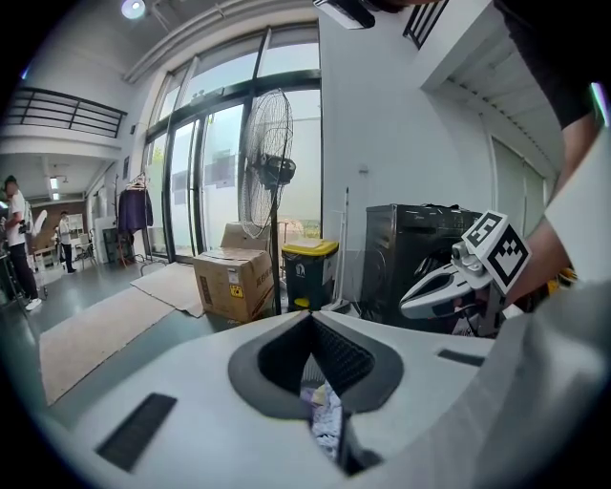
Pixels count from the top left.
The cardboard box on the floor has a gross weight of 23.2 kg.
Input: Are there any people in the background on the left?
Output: Yes, there are.
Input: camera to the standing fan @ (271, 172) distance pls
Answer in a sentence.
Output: Looking through the camera, the standing fan @ (271, 172) is about 68.4 centimetres away.
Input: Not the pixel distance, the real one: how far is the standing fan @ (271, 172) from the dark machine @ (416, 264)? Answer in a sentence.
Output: The real-world distance between the standing fan @ (271, 172) and the dark machine @ (416, 264) is approximately 82.7 centimetres.
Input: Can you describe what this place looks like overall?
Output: It is a bright indoor space with white walls, a grey-green floor and tall dark-framed windows and glass doors. A standing fan, a cardboard box, a bin and a dark appliance are placed near the wall, while people are visible further back on the left. Gripper parts fill the foreground, and someone's arm is visible on the right.
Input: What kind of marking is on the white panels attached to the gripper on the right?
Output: They carry black-and-white square patterns that look like fiducial markers.
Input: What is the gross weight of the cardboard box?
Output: 23.2 kg
